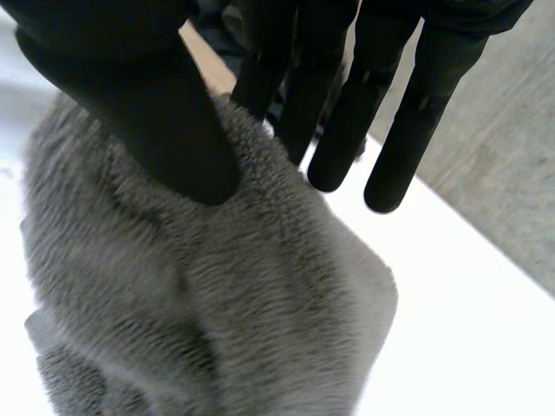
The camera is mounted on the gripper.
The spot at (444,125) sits 64.1cm from the camera.
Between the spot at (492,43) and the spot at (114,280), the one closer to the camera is the spot at (114,280).
